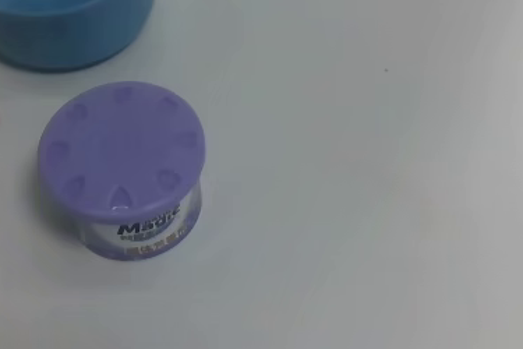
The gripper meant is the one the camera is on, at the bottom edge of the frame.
How far must the jaws travel forward to reach the level of the tin @ (123, 168), in cm? Round it. Number only.
25
From the wrist camera view, is the tin @ (123, 168) on the gripper's left side? (yes/no)
Yes
